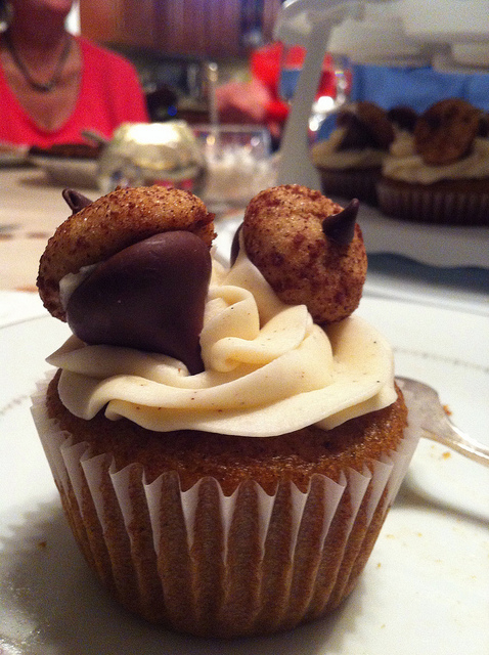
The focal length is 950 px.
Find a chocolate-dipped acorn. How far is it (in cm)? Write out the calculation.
Position in the image: (132, 270)
Edges: (64, 221), (202, 323)
Span in the image = sqrt((202 - 64)^2 + (323 - 221)^2) = 172 px
Physical span: about 3.1 cm
Distance from the camera = focal length * physical span / span in the image = 950 * 3.1 / 172 = 17.1 cm
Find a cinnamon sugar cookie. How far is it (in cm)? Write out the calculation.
Position in the image: (117, 231)
Edges: (39, 268), (194, 197)
Span in the image = sqrt((194 - 39)^2 + (268 - 197)^2) = 170 px
Physical span: about 3.1 cm
Distance from the camera = focal length * physical span / span in the image = 950 * 3.1 / 170 = 17.3 cm
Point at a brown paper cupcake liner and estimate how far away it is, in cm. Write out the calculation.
Position in the image: (220, 537)
Edges: (70, 522), (370, 550)
Span in the image = sqrt((370 - 70)^2 + (550 - 522)^2) = 301 px
Physical span: about 5.6 cm
Distance from the camera = focal length * physical span / span in the image = 950 * 5.6 / 301 = 17.7 cm
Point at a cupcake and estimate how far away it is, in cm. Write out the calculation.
Position in the image: (220, 406)
Edges: (177, 191), (263, 634)
Span in the image = sqrt((263 - 177)^2 + (634 - 191)^2) = 451 px
Physical span: about 8.3 cm
Distance from the camera = focal length * physical span / span in the image = 950 * 8.3 / 451 = 17.5 cm
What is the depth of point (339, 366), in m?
0.186
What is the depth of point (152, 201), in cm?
17.2
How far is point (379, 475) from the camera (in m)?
0.178
